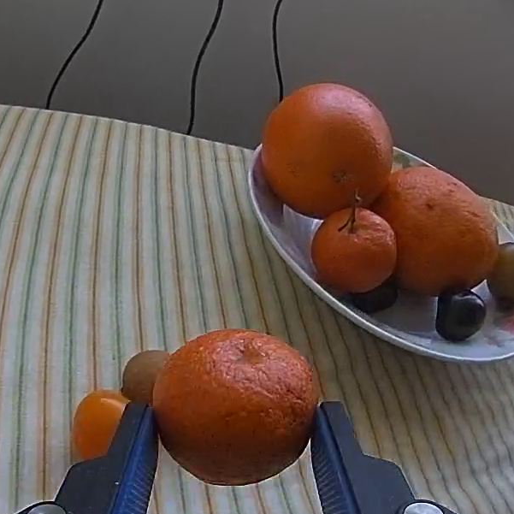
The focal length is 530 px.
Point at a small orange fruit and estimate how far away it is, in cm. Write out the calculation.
Location: (356, 243)
Edges: (310, 249), (396, 249)
Size in the image = 396 - 310 = 86 px
Physical size ≈ 3.7 cm
Distance from the camera = focal length * physical size / size in the image = 530 * 3.7 / 86 = 22.8 cm
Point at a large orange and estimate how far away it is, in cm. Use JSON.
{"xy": [327, 143], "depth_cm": 21.9}
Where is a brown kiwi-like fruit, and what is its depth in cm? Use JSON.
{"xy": [132, 378], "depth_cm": 17.0}
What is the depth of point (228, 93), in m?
0.463
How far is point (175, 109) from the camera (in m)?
0.458
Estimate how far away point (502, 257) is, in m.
0.251
